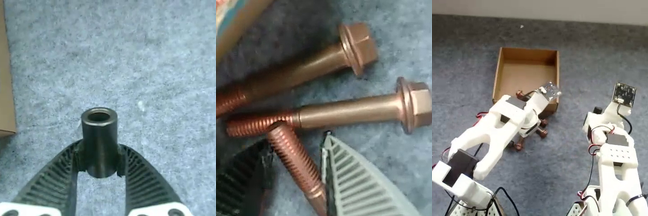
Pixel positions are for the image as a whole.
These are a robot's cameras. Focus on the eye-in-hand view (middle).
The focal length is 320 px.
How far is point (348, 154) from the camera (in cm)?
11.2
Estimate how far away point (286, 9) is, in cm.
11.9
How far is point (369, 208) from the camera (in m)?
0.089
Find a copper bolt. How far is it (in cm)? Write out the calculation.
Position in the image: (300, 170)
Endpoints: (294, 180), (316, 165)
Size in pixels = sqrt((316 - 294)**2 + (180 - 165)**2) = 27 px
True size ~ 1.0 cm
Distance = focal length * true size / size in pixels = 320 * 1.0 / 27 = 11.9 cm
